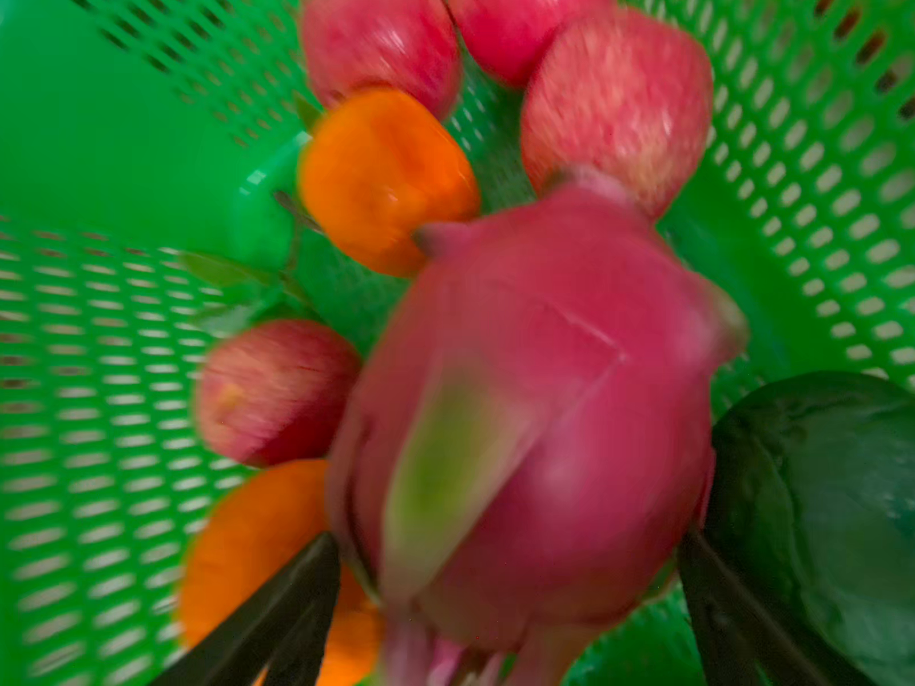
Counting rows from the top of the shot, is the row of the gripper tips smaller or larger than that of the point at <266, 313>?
Larger

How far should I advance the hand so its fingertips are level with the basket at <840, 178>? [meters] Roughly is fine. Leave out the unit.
0.04

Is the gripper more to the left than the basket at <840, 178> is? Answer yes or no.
Yes

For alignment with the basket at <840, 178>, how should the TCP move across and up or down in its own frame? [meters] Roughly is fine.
0.09 to the right; 0.08 up

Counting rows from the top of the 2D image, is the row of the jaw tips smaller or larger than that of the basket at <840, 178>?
Larger

